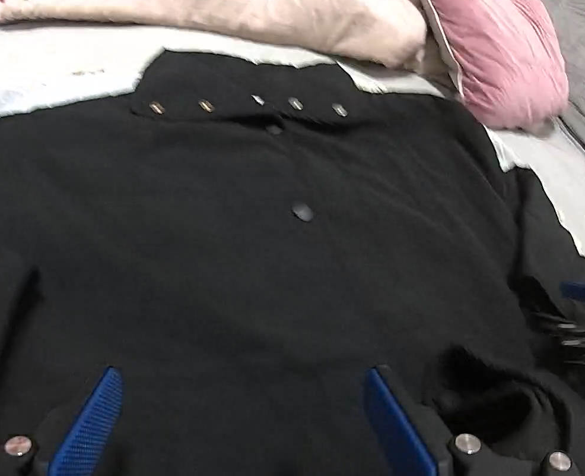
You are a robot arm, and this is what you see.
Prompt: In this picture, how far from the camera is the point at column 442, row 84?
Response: ~0.706 meters

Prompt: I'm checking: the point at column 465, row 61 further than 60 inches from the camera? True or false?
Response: False

